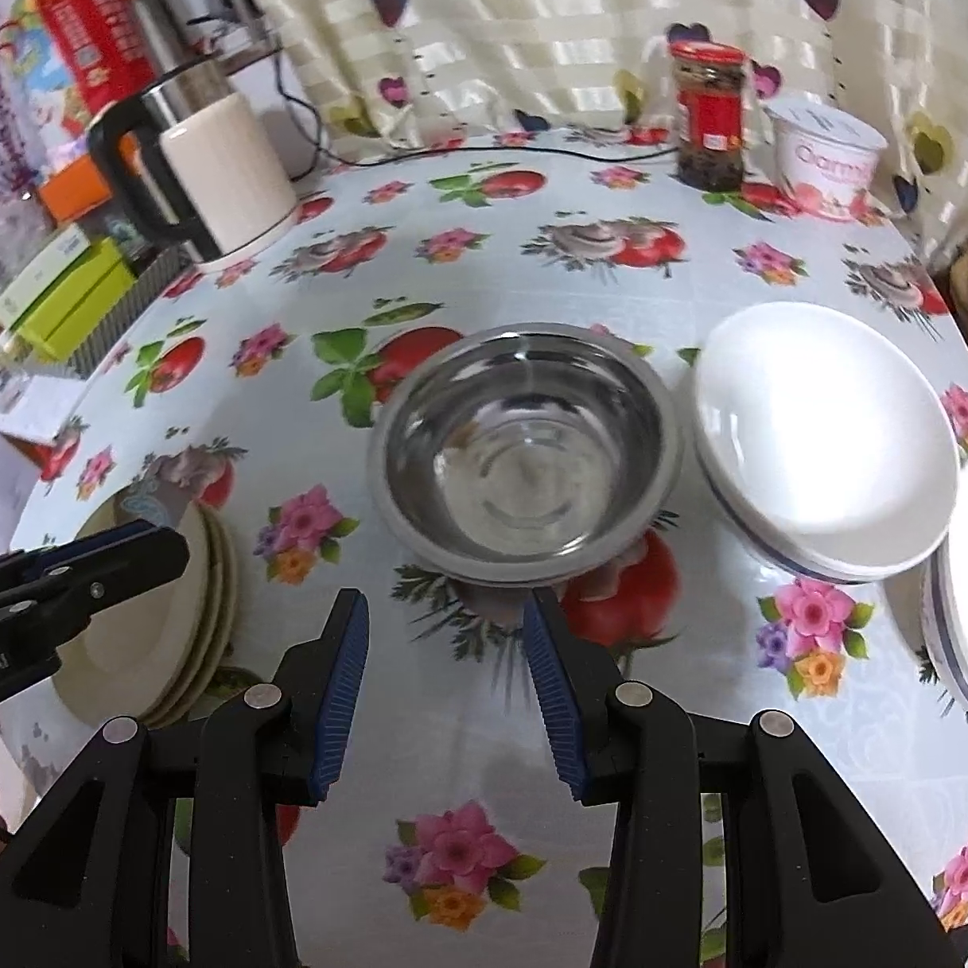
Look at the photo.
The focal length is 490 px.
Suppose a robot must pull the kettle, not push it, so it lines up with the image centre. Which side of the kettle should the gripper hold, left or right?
right
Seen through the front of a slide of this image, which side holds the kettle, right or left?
left
